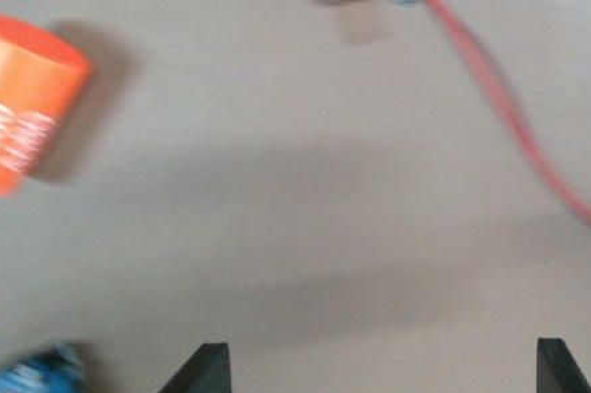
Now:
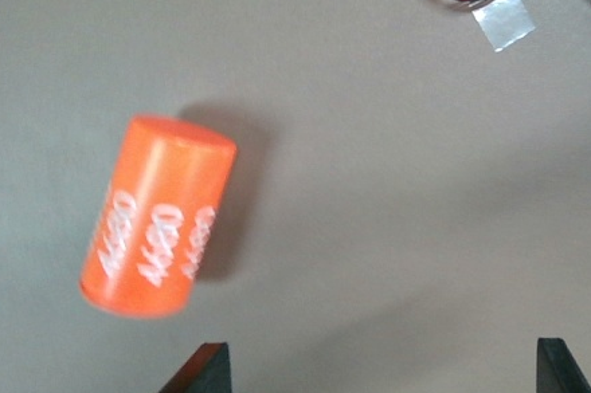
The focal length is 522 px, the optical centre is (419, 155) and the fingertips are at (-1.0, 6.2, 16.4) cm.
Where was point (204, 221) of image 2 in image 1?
[36, 124]
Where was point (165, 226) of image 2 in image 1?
out of view
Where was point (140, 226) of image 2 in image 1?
out of view
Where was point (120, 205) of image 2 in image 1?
out of view
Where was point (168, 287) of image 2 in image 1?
out of view
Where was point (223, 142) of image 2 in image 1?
[77, 61]
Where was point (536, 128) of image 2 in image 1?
[367, 123]
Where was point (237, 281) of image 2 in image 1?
[69, 187]
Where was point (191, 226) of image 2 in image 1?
[16, 124]
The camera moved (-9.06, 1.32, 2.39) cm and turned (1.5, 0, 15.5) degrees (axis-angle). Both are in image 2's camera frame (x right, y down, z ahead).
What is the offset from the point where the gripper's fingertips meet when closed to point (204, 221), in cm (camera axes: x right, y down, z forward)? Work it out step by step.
In image 1: (36, 124)
Lens distortion: small
Without the rotation = (36, 124) rotated by (-1.5, 0, -15.5) degrees = (43, 241)
Parallax in x = 43 - 204 = -161 px
Pixels from centre = 43 - 419 = -376 px
Depth = (focal length · move right - pixels from centre · move ahead) / parallax = (522 · (-9.06) - (-376) · 2.39) / (-161) = (-4729.32 - (-898.64)) / (-161) = -3830.68 / (-161) = 23.8 cm
Right of the camera = (x - centre x) · depth / focal length = (204 - 419) · 23.8 / 522 = -9.8 cm
Down from the camera = (y - centre y) · depth / focal length = (221 - 155) · 23.8 / 522 = 3.0 cm
Offset = (right, down, depth) - fingertips = (-9.8, 3.0, 23.8) - (-1.0, 6.2, 16.4) = (-8.8, -3.2, 7.4) cm
Is that point where the fingertips would close? no
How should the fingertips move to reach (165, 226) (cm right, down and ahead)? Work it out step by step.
In image 1: out of view, so can't triangulate
Depth ≈ 22.2 cm
Right of the camera = (x - centre x) · depth / focal length = (165 - 419) · 22.2 / 522 = -10.8 cm
Down from the camera = (y - centre y) · depth / focal length = (226 - 155) · 22.2 / 522 = 3.0 cm
Offset = (right, down, depth) - fingertips = (-10.8, 3.0, 22.2) - (-1.0, 6.2, 16.4) = (-9.8, -3.2, 5.8) cm
Is that point where the fingertips would close? no
